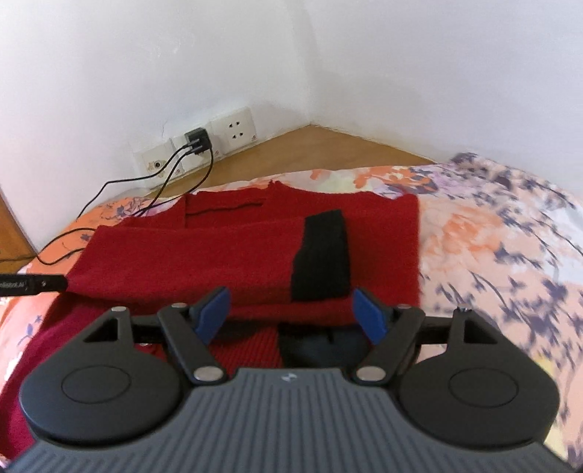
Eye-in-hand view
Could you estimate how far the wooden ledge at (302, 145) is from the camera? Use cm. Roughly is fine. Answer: 57
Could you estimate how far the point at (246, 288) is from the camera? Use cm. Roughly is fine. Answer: 22
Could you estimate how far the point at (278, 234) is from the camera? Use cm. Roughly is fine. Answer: 28
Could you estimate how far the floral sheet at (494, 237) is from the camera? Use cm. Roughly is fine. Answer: 23
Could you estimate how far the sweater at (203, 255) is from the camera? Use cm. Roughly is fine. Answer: 28
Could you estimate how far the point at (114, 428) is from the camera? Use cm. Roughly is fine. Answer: 3
